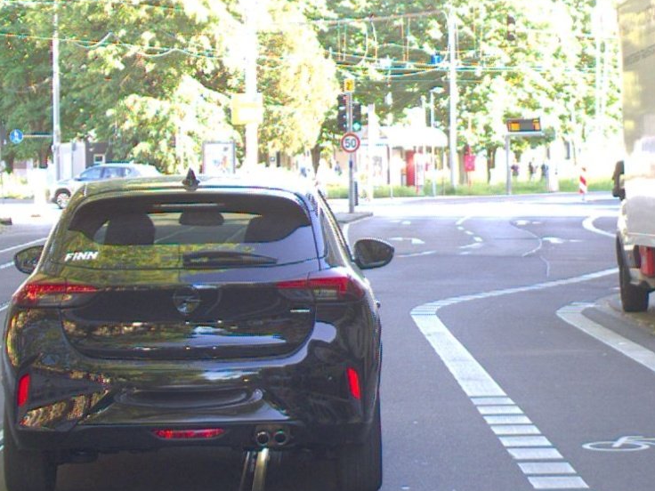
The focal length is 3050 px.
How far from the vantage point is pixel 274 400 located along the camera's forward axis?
41.1 feet

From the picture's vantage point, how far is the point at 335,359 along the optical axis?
42.2ft

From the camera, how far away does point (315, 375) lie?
1289 centimetres

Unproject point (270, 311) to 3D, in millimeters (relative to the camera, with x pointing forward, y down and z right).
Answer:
(12747, 276, -241)

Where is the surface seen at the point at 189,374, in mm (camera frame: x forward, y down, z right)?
(12746, 536, -579)

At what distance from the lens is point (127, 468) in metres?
13.4

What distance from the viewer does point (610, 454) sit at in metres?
15.6

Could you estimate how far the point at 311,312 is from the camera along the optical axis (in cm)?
1278

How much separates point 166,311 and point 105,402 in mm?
463

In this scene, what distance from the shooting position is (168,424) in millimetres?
12739

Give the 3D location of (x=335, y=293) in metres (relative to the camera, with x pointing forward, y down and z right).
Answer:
(12.87, 0.20, 0.03)

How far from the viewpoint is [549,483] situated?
14.2 metres

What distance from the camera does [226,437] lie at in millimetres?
12700

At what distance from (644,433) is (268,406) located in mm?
4664
